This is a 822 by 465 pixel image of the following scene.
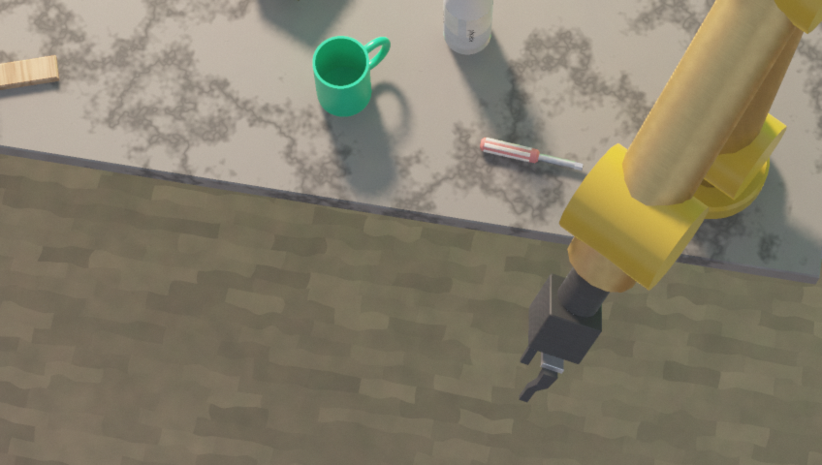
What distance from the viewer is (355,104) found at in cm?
247.9

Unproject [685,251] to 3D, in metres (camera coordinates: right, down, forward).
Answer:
(0.316, 0.022, 2.454)

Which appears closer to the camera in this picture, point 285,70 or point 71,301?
point 285,70

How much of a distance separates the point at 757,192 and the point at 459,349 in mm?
912

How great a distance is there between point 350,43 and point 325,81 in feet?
0.195

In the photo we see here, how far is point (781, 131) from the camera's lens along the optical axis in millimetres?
2353

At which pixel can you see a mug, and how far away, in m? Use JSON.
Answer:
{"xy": [346, 73], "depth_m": 2.522}

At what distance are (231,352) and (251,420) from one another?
11.3cm

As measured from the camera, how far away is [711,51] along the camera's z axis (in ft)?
6.519

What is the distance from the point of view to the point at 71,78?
2528 mm

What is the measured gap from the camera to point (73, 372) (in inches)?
128.37

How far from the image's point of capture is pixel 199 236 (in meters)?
3.325

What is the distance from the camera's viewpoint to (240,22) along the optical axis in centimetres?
254.7

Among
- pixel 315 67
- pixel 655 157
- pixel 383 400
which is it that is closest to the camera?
pixel 655 157

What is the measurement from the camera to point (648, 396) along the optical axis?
3238 mm

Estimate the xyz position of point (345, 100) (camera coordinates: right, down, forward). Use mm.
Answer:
(-75, -153, 2458)

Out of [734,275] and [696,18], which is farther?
[734,275]

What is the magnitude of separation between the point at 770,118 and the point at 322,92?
1.676 ft
